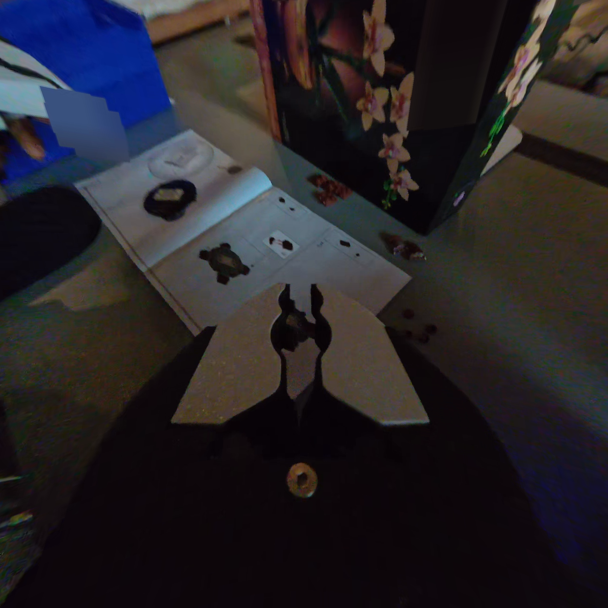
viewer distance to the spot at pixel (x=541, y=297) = 0.219 metres
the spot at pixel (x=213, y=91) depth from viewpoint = 0.445 metres
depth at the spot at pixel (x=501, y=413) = 0.177 metres
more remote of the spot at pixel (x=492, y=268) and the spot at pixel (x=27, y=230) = The spot at pixel (x=27, y=230)
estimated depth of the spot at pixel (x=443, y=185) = 0.209 metres
